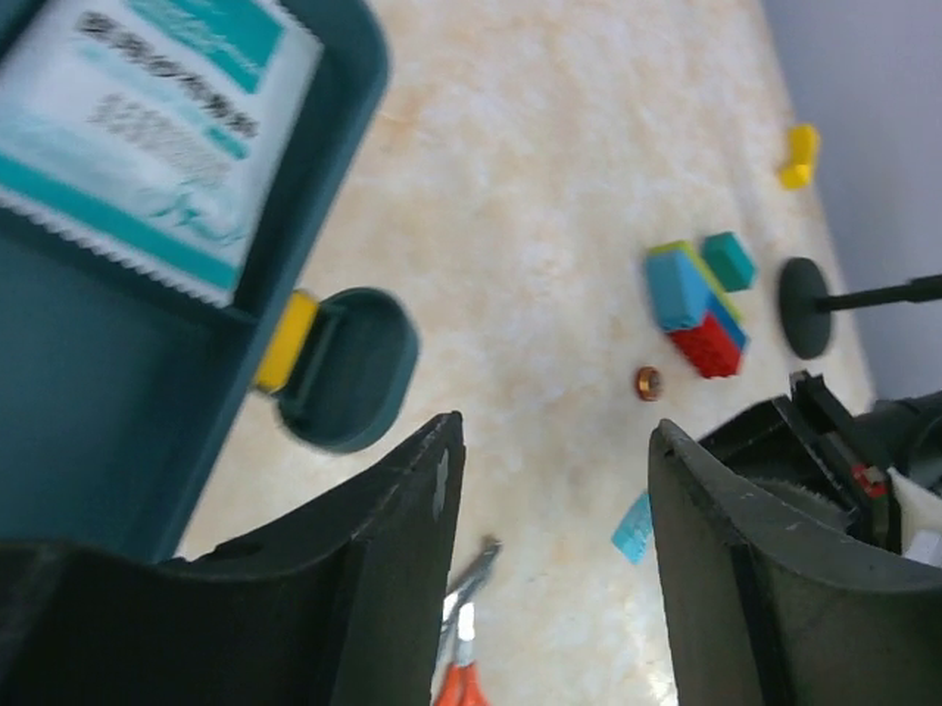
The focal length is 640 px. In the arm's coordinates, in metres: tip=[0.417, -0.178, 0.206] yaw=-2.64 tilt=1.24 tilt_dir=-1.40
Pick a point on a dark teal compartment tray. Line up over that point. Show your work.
Dark teal compartment tray: pixel (87, 371)
Where the gripper would land: (261, 466)
Error right in the picture ≈ -0.082 m
Error up in the picture ≈ 0.015 m
Picture right, in the arm's axes = (cos(yaw), sin(yaw)) = (cos(-2.64), sin(-2.64)) = (-0.877, -0.481)
Picture up, in the arm's axes = (-sin(yaw), cos(yaw)) = (0.481, -0.877)
Move = error right * picture right + error up * picture up = -0.082 * (-0.877, -0.481) + 0.015 * (0.481, -0.877) = (0.079, 0.026) m
Target = tip + move = (0.417, -0.178) + (0.079, 0.026) = (0.496, -0.152) m
Length of the move = sqrt(0.079^2 + 0.026^2) = 0.083 m
Lined up already (within 0.02 m)? 0.083 >= 0.02, so no
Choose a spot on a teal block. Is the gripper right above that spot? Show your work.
Teal block: pixel (729, 261)
Where the gripper would land: (261, 466)
Error right in the picture ≈ 0.359 m
Error up in the picture ≈ 0.190 m
Picture right, in the arm's axes = (cos(yaw), sin(yaw)) = (cos(-2.64), sin(-2.64)) = (-0.877, -0.481)
Picture up, in the arm's axes = (-sin(yaw), cos(yaw)) = (0.481, -0.877)
Move = error right * picture right + error up * picture up = 0.359 * (-0.877, -0.481) + 0.190 * (0.481, -0.877) = (-0.223, -0.339) m
Target = tip + move = (0.417, -0.178) + (-0.223, -0.339) = (0.194, -0.517) m
Length of the move = sqrt((-0.223)^2 + (-0.339)^2) = 0.406 m
Lined up (within 0.02 m)? 0.406 >= 0.02, so no
